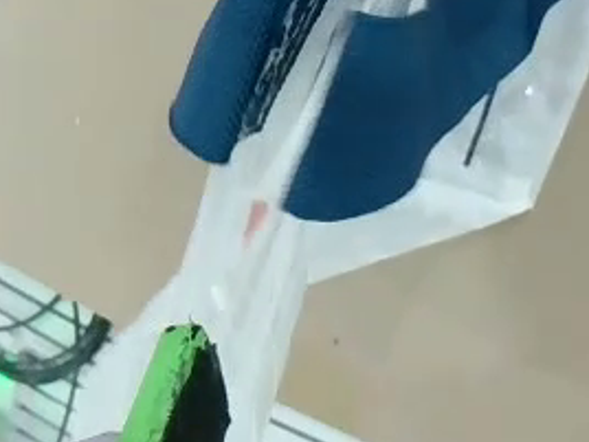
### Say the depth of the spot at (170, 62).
about 36 centimetres

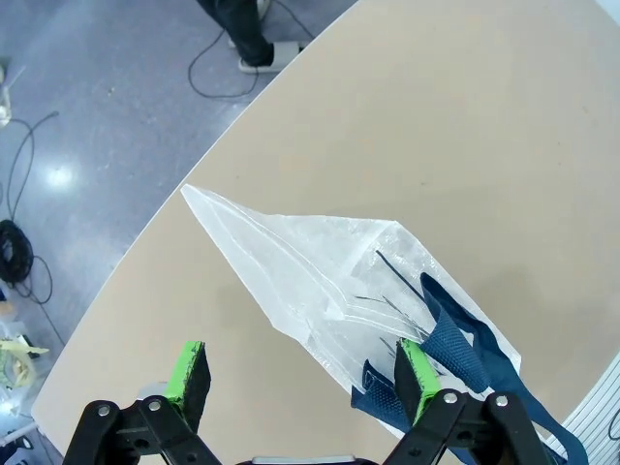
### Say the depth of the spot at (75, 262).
about 139 centimetres

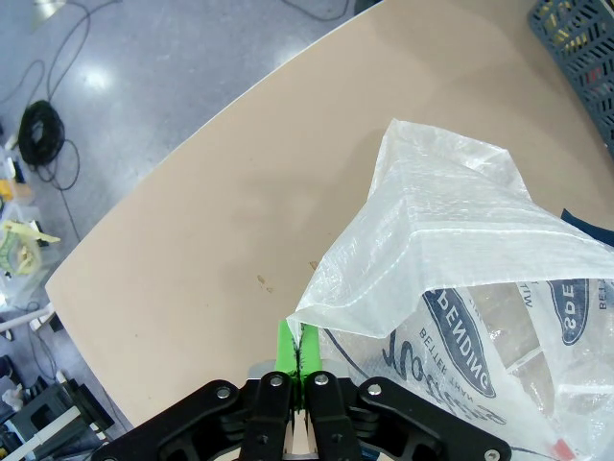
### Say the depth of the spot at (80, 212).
about 142 centimetres

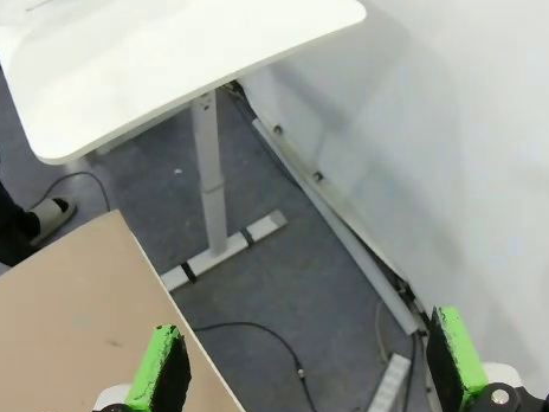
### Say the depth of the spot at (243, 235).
about 135 centimetres

